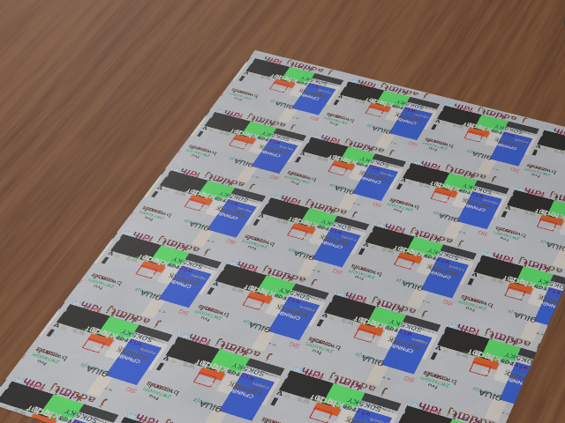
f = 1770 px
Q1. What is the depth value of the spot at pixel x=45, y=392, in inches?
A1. 30.4

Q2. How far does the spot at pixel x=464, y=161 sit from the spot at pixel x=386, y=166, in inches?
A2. 1.6

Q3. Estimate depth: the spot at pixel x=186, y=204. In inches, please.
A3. 34.4

